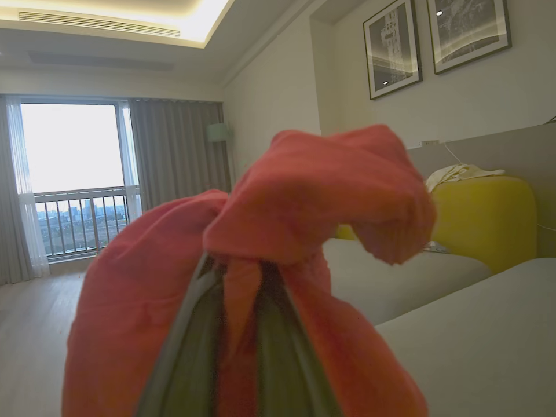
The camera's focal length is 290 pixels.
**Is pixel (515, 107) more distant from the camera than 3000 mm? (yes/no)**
No

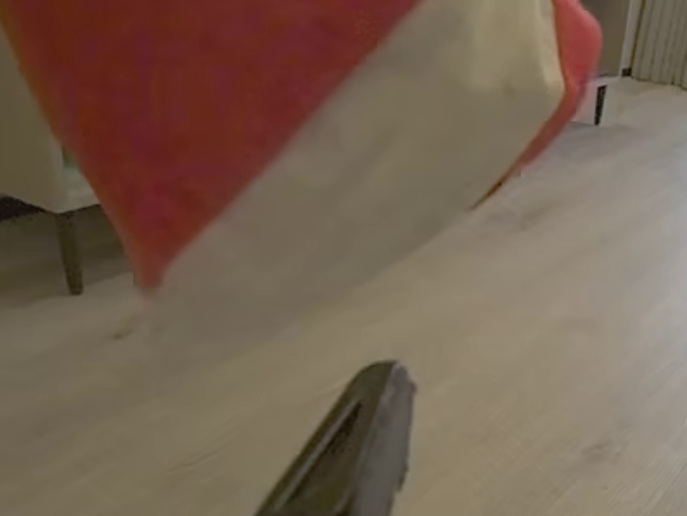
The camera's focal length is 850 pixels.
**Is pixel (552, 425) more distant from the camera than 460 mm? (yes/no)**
Yes

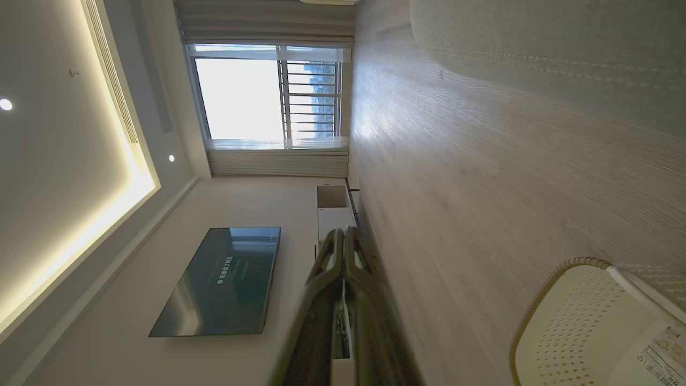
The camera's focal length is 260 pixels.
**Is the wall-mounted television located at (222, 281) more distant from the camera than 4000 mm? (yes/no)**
No

